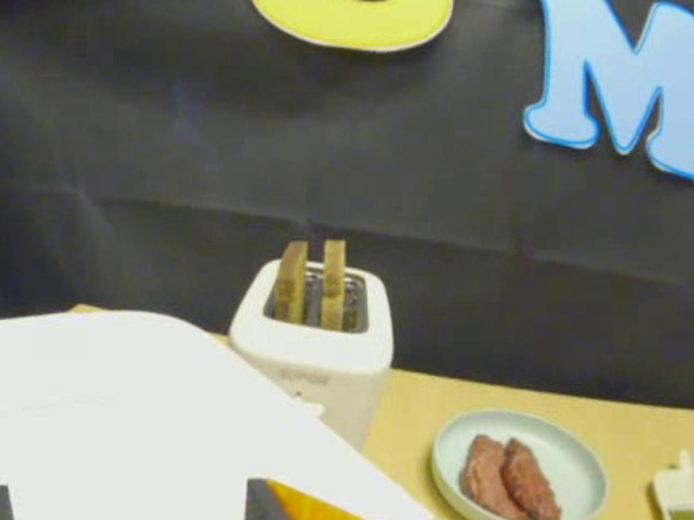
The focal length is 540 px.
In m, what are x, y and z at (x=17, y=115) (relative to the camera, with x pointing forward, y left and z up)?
(0.688, 0.507, 0.278)

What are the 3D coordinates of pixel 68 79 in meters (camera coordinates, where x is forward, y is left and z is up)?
(0.675, 0.401, 0.326)

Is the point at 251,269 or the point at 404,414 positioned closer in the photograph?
the point at 404,414

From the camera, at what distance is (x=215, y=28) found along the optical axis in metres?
0.660

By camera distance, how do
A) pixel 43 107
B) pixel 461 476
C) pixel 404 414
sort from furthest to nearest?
1. pixel 43 107
2. pixel 404 414
3. pixel 461 476

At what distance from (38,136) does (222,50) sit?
1.107 ft

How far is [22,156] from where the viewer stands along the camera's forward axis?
70.7 centimetres

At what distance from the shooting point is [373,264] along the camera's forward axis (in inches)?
29.27

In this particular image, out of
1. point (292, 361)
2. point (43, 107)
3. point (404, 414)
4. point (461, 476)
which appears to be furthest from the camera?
point (43, 107)

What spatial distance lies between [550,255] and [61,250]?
0.758m

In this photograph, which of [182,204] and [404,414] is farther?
[182,204]

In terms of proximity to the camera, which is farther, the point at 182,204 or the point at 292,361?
the point at 182,204

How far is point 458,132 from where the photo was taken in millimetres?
693

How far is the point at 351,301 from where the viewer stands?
516 millimetres

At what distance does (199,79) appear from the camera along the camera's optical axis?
2.229ft

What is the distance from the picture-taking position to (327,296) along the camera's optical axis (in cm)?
45.1

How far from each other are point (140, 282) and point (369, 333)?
1.571 ft

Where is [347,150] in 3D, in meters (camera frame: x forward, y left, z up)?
(0.705, -0.007, 0.166)

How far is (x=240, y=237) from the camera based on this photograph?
2.426 feet

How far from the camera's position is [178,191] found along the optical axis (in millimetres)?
722

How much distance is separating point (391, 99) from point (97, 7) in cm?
46.0

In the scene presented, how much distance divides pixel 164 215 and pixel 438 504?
573mm

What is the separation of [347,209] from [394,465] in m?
0.384
